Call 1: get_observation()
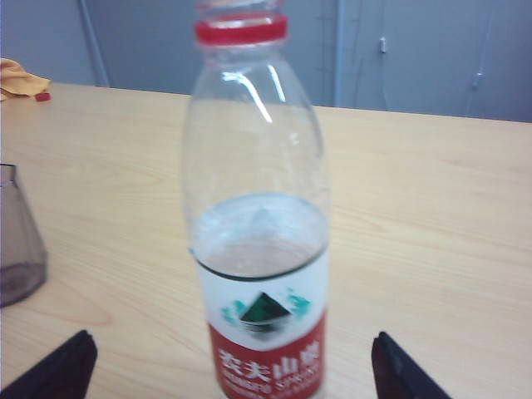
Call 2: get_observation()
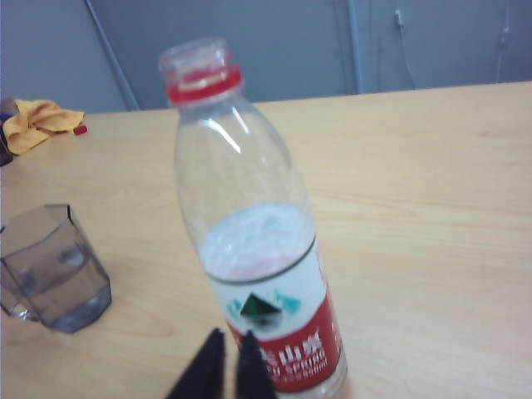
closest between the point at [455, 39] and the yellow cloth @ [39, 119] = the yellow cloth @ [39, 119]
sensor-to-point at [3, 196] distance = 28 inches
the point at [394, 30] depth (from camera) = 67 inches
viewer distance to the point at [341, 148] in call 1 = 22 inches
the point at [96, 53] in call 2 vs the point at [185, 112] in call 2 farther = the point at [96, 53] in call 2
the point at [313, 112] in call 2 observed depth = 28 inches
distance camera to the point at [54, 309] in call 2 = 13 inches
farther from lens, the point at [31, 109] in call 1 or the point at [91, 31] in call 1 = the point at [91, 31] in call 1
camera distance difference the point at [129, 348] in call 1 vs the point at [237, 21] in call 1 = 6 inches
